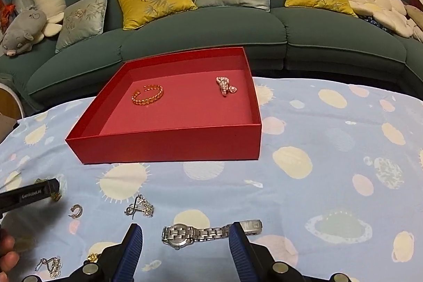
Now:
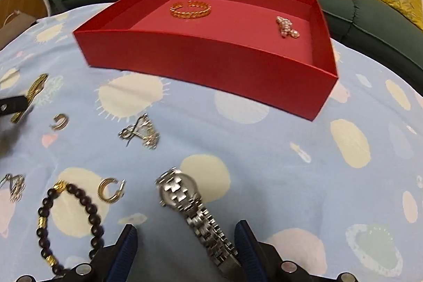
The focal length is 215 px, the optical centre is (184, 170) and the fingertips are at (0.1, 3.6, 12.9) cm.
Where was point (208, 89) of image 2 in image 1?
[177, 162]
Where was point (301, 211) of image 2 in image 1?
[265, 223]
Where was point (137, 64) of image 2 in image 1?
[121, 157]
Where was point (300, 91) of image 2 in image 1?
[242, 143]
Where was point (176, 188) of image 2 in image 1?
[175, 236]
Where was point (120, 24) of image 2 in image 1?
[96, 123]
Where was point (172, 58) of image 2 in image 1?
[145, 149]
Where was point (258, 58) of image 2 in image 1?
[205, 132]
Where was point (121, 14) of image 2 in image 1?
[95, 114]
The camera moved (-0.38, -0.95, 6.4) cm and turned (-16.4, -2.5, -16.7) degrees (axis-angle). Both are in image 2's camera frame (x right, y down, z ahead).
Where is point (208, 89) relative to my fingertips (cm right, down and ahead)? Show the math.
Match in image 1: (177, 162)
Lens distortion: small
Corrected for the turn = (177, 162) rotated by (16.4, 2.5, 16.7) degrees = (198, 98)
Parallax in x = 198 - 208 = -10 px
Pixels from centre = 198 - 184 = 14 px
Depth = (focal length * move right - pixels from centre * move ahead) / parallax = (215 * (-0.38) - 14 * 6.4) / (-10) = (-81.7 - 89.6) / (-10) = -171.3 / (-10) = 17.1 cm
Right of the camera ≈ 2.0 cm
Down from the camera ≈ -6.9 cm
Offset = (right, down, depth) - fingertips = (2.0, -6.9, 17.1) - (0.1, 3.6, 12.9) = (1.9, -10.5, 4.2) cm
Between the fingers? no
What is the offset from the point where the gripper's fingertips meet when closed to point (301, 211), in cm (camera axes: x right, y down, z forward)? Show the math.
Match in image 1: (265, 223)
Lens distortion: too large to triangulate
Estimated depth ≈ 11.9 cm
Right of the camera ≈ 7.4 cm
Down from the camera ≈ 2.6 cm
Offset = (right, down, depth) - fingertips = (7.4, 2.6, 11.9) - (0.1, 3.6, 12.9) = (7.3, -1.0, -1.0) cm
Between the fingers? no
